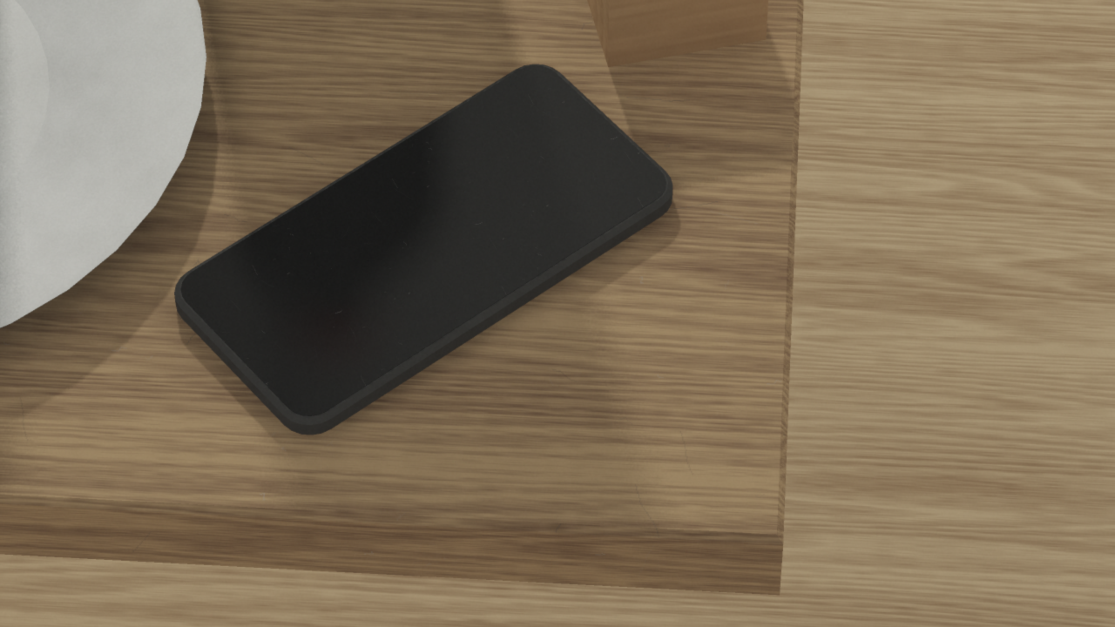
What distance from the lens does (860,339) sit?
2.12m

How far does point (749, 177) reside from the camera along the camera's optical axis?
51.61 inches

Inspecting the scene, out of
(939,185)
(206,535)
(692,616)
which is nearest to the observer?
(206,535)

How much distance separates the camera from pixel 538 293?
1281 millimetres

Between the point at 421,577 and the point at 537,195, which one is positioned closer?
the point at 537,195

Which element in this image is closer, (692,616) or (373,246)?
(373,246)

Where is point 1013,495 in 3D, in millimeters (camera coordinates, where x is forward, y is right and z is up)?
(2062, 218, -87)

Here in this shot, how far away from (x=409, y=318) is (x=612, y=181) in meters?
0.08

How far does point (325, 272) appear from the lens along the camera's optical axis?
1278 mm

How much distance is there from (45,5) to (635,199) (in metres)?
0.20

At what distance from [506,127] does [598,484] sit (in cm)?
13.0

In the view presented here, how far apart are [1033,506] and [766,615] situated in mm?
143

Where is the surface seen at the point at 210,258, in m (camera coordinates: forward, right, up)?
(1.283, -0.103, 0.016)

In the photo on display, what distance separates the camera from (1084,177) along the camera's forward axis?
2.18 m

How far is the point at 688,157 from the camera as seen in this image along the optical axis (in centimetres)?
131.6

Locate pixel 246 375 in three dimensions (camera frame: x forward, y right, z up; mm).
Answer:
(1257, -91, -18)

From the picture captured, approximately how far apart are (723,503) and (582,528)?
0.04 meters

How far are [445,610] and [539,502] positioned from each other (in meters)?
0.79

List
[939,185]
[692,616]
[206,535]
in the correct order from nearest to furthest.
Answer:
[206,535], [692,616], [939,185]

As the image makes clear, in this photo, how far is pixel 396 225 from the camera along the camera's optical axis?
128.9 centimetres

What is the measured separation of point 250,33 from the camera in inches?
52.99

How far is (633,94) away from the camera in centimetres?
133.1

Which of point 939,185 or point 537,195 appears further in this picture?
point 939,185
